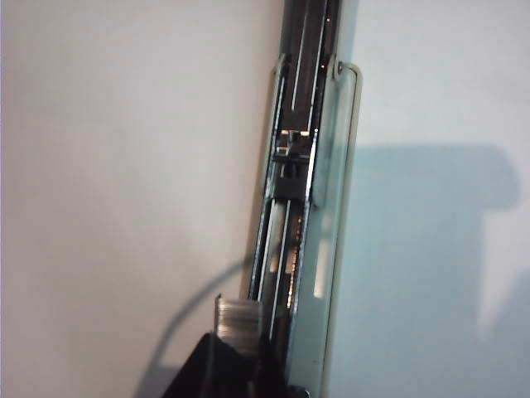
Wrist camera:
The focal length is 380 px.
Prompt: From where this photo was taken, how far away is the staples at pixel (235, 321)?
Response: about 10.0 cm

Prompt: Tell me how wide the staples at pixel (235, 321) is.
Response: about 1.2 cm

